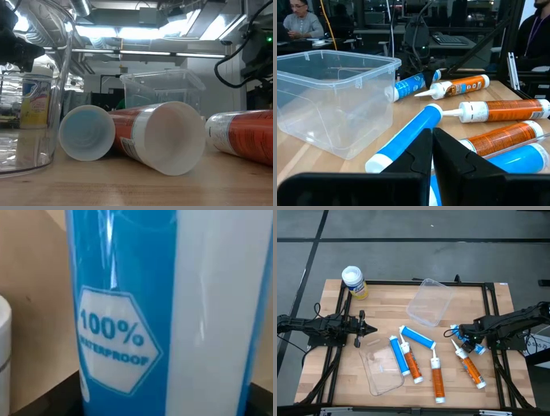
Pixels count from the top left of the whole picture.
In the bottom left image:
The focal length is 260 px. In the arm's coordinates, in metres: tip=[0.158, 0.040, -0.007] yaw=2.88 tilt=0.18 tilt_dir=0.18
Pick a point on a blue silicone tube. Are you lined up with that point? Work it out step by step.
Blue silicone tube: at (170, 330)
Spot straight below the gripper: (155, 383)
Error right in the picture ≈ 0.004 m
Error up in the picture ≈ 0.040 m
Picture right, in the arm's axes = (cos(yaw), sin(yaw)) = (cos(2.88), sin(2.88)) = (-0.966, 0.259)
Picture up, in the arm's axes = (-sin(yaw), cos(yaw)) = (-0.259, -0.966)
Move = error right * picture right + error up * picture up = 0.004 * (-0.966, 0.259) + 0.040 * (-0.259, -0.966) = (-0.014, -0.038) m
New position = tip + move = (0.158, 0.040) + (-0.014, -0.038) = (0.144, 0.002) m
Length of the move = sqrt((-0.014)^2 + (-0.038)^2) = 0.040 m
Lined up (within 0.02 m)? 0.040 >= 0.02, so no
